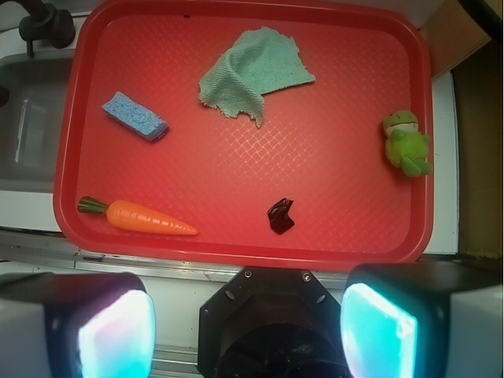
Question: Quick one: depth of the pale grey-green cloth in mm? A rough figure will do. Use a full sentence.
Answer: As far as I can tell, the pale grey-green cloth is 288 millimetres from the camera.

Question: Quick one: depth of the green plush toy in mm? A rough figure will do. Use a full sentence.
Answer: As far as I can tell, the green plush toy is 256 millimetres from the camera.

Question: Quick one: depth of the toy carrot in mm? A rough figure will do. Use a full sentence.
Answer: As far as I can tell, the toy carrot is 270 millimetres from the camera.

Question: Quick one: depth of the sponge in mm? A rough figure will do. Use a full sentence.
Answer: As far as I can tell, the sponge is 269 millimetres from the camera.

Question: Quick one: depth of the tray in mm? A rough figure will do. Use a full sentence.
Answer: As far as I can tell, the tray is 285 millimetres from the camera.

Question: How long is the sponge in mm? A rough figure will do. Use a full sentence.
Answer: The true length of the sponge, not its pixel size, is 67 millimetres.

Question: What's the actual width across the sponge in mm? A rough figure will do. Use a full sentence.
Answer: The real-world width of the sponge is close to 27 millimetres.

Question: How far is the pale grey-green cloth at (257, 72) located from the sponge at (135, 116) in mm? A rough figure will do. Use a full sentence.
Answer: Taking depth into account, the pale grey-green cloth and the sponge are 141 millimetres apart.

